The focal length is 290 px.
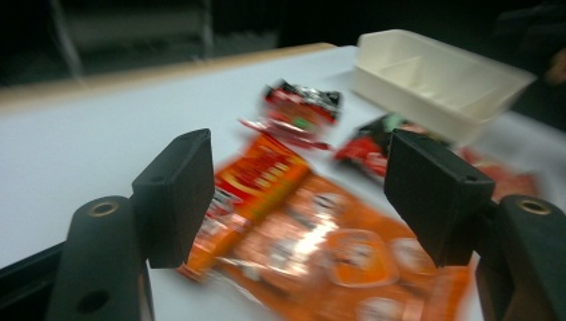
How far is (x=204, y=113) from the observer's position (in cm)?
35.2

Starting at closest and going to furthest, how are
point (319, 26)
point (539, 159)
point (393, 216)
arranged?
1. point (393, 216)
2. point (539, 159)
3. point (319, 26)

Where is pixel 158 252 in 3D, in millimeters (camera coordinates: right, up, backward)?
(-32, -23, -73)

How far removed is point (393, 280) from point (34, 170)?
1.006 feet

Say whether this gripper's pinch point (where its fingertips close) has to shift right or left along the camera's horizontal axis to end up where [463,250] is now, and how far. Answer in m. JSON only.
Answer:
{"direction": "right", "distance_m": 0.045}

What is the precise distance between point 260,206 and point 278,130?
127mm

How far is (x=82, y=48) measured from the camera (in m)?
1.59

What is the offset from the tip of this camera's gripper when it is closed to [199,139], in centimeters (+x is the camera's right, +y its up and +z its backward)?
(-3.0, 0.2, 1.8)

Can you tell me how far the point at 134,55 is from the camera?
1.66 m

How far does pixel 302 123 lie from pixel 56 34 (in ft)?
6.10

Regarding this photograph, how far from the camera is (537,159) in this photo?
0.46m

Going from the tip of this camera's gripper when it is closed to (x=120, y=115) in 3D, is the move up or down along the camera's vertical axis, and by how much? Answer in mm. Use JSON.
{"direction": "up", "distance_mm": 44}

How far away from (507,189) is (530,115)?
29.0 cm

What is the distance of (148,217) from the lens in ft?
0.23

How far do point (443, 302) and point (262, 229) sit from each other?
157 mm

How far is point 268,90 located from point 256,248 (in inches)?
8.72

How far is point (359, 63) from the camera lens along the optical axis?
0.49 meters

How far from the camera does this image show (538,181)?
1.339 feet

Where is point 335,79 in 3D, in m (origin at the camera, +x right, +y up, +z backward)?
(0.091, 0.141, -0.503)

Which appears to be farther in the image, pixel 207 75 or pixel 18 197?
pixel 207 75

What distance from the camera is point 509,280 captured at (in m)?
0.06

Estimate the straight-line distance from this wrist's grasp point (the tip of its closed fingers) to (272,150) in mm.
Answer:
204

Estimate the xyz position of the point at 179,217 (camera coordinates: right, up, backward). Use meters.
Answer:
(-0.026, -0.014, -0.072)

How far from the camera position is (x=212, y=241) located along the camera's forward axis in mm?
220

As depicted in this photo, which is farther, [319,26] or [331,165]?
[319,26]

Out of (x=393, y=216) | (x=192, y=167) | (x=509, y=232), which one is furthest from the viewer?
(x=393, y=216)

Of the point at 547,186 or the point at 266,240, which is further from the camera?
the point at 547,186
